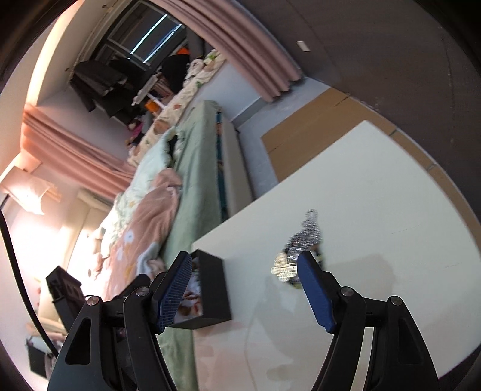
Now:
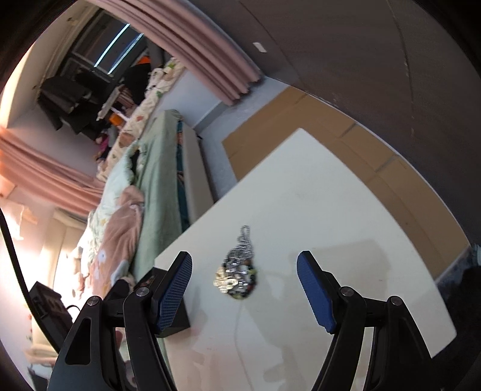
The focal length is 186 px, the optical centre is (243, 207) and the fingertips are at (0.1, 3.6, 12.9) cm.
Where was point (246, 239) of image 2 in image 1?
[312, 223]
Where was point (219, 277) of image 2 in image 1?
[280, 264]
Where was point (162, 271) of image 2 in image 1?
[206, 254]
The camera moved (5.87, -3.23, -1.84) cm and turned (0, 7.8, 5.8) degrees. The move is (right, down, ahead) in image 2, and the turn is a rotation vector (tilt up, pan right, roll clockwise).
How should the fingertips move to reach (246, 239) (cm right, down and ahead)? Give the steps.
Same point in image 1: (312, 223)
Lens distortion: too large to triangulate
Estimated depth: about 27.0 cm
Right of the camera = (x - centre x) * depth / focal length = (246 - 243) * 27.0 / 186 = 0.4 cm
Down from the camera = (y - centre y) * depth / focal length = (239 - 207) * 27.0 / 186 = 4.6 cm
Offset = (right, down, depth) - fingertips = (0.4, 4.6, 27.0) - (0.1, 3.6, 12.9) = (0.3, 1.0, 14.1) cm
Between the fingers? no
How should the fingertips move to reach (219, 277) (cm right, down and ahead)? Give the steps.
Same point in image 1: (280, 264)
Lens distortion: small
With the camera's turn undone = (280, 264) rotated by (0, -7.8, -5.8) degrees = (260, 260)
Disparity in x = 260 - 219 = 41 px
Pixels from centre = 260 - 243 = 17 px
Depth = (focal length * move right - pixels from centre * move ahead) / disparity = (186 * 5.87 - 17 * (-1.84)) / 41 = (1091.82 - (-31.28)) / 41 = 1123.1 / 41 = 27.4 cm
Right of the camera: about -3.7 cm
Down from the camera: about 11.0 cm
Offset = (right, down, depth) - fingertips = (-3.7, 11.0, 27.4) - (0.1, 3.6, 12.9) = (-3.8, 7.4, 14.5) cm
Between the fingers? no
